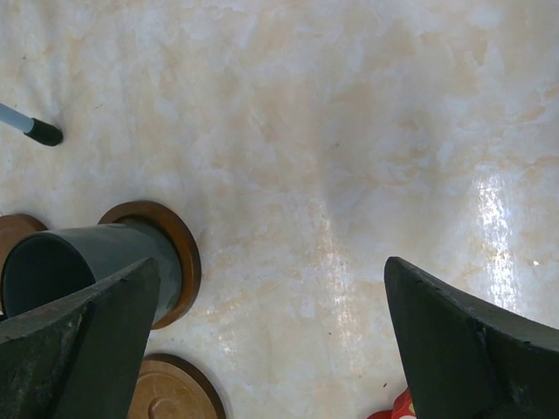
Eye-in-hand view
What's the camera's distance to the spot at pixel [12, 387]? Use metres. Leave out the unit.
0.065
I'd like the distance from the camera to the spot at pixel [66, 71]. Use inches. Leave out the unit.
13.3
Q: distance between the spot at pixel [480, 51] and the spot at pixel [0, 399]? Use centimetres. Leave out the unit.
26.1
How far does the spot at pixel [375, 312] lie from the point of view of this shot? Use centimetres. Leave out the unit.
25.8
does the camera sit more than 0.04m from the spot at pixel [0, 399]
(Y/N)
Y
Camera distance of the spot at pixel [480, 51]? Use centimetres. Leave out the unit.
22.0
